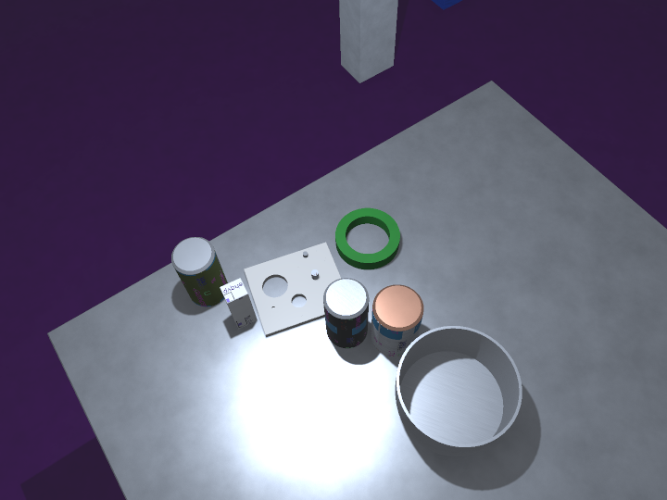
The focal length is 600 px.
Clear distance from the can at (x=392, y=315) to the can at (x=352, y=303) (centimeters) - 0.6 cm
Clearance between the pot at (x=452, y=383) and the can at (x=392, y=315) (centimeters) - 1.0 cm
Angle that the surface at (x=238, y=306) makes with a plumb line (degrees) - 0°
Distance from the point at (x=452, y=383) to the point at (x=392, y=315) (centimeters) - 15.5 cm
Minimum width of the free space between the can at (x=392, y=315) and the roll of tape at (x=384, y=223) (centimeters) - 8.7 cm
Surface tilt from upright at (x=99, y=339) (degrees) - 90°
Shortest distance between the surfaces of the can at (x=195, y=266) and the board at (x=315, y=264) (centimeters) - 3.2 cm
